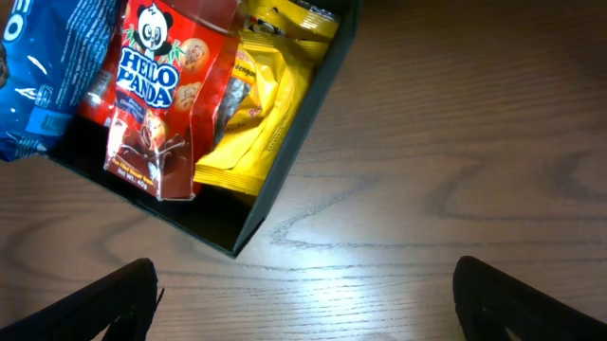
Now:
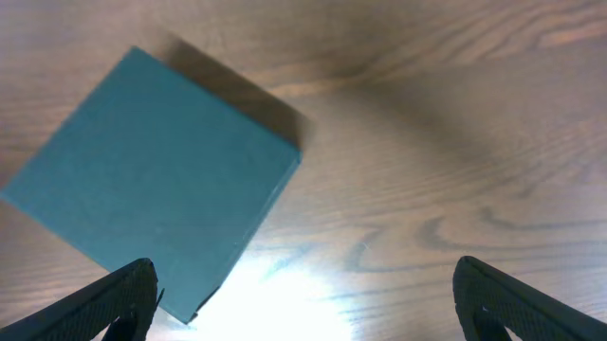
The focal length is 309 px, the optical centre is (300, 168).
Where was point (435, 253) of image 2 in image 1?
[563, 203]
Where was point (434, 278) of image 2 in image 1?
[553, 237]
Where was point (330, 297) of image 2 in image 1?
[398, 245]
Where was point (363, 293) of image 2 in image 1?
[445, 244]
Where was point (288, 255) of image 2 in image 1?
[346, 186]
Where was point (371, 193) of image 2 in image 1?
[479, 109]
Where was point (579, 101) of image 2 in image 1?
out of view
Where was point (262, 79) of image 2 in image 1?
out of view
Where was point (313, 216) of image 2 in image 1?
[387, 136]
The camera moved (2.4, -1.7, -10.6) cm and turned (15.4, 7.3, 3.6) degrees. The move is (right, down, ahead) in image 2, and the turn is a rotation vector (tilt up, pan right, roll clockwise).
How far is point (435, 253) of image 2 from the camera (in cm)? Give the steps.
In image 1: (563, 203)
Lens distortion: small
Without the rotation = (563, 203) rotated by (-15.4, -7.3, -3.6) degrees = (518, 269)
Disparity in x = 518 - 435 = 83 px
Pixels from centre = 518 - 300 = 218 px
Depth = (focal length * move right - pixels from centre * move ahead) / disparity = (309 * 2.4 - 218 * (-10.6)) / 83 = (741.6 - (-2310.8)) / 83 = 3052.4 / 83 = 36.8 cm
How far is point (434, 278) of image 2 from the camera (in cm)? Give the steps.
In image 1: (553, 237)
Lens distortion: small
Without the rotation = (553, 237) rotated by (-15.4, -7.3, -3.6) degrees = (518, 305)
Disparity in x = 518 - 434 = 84 px
Pixels from centre = 518 - 300 = 218 px
Depth = (focal length * move right - pixels from centre * move ahead) / disparity = (309 * 2.4 - 218 * (-10.6)) / 84 = (741.6 - (-2310.8)) / 84 = 3052.4 / 84 = 36.3 cm
